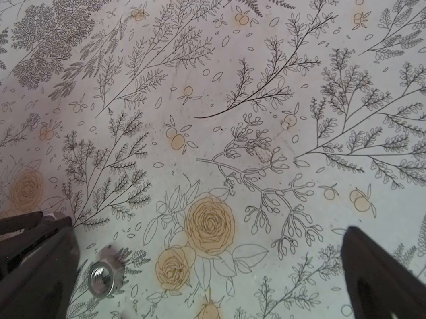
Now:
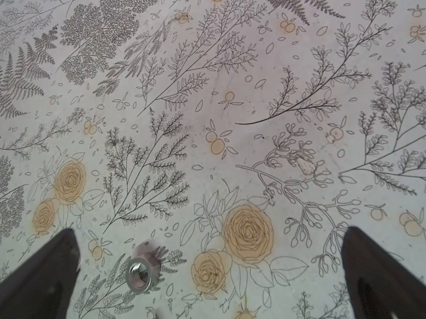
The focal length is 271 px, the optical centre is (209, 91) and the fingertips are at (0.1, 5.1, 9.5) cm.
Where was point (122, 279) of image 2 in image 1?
[85, 286]
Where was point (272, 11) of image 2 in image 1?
[227, 5]
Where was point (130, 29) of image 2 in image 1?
[85, 29]
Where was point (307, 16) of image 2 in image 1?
[260, 8]
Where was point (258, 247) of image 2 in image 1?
[220, 238]
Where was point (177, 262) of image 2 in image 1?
[141, 262]
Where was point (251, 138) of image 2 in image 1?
[210, 131]
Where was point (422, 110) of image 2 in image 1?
[367, 92]
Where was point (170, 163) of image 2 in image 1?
[131, 163]
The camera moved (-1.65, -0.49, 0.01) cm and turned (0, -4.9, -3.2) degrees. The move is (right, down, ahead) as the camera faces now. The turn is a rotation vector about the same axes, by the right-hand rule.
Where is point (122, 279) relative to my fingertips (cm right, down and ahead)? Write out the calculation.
Match in image 1: (85, 286)
Lens distortion: small
Corrected for the turn = (85, 286) rotated by (0, 4.9, 3.2) degrees = (102, 273)
Parallax in x = 102 − 122 = -20 px
Pixels from centre = 102 − 209 = -107 px
Depth = (focal length × move right − pixels from centre × move ahead) ÷ parallax = (271 × (-1.65) − (-107) × 0.01) ÷ (-20) = (-447.15 − (-1.07)) ÷ (-20) = -446.08 ÷ (-20) = 22.3 cm
Right of the camera ≈ -7.2 cm
Down from the camera ≈ 14.4 cm
From the fingertips = (right, down, depth) − fingertips = (-7.2, 14.4, 22.3) − (0.1, 5.1, 9.5) = (-7.3, 9.3, 12.8) cm
Between the fingers? no
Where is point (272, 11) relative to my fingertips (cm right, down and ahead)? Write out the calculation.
Match in image 1: (227, 5)
Lens distortion: small
Corrected for the turn = (227, 5) rotated by (0, 4.9, 3.2) degrees = (255, 6)
Parallax in x = 255 − 272 = -17 px
Pixels from centre = 255 − 209 = 46 px
Depth = (focal length × move right − pixels from centre × move ahead) ÷ parallax = (271 × (-1.65) − 46 × 0.01) ÷ (-17) = (-447.15 − 0.46) ÷ (-17) = -447.61 ÷ (-17) = 26.3 cm
Right of the camera ≈ 6.1 cm
Down from the camera ≈ -7.3 cm
From the fingertips = (right, down, depth) − fingertips = (6.1, -7.3, 26.3) − (0.1, 5.1, 9.5) = (6.0, -12.4, 16.8) cm
Between the fingers? no
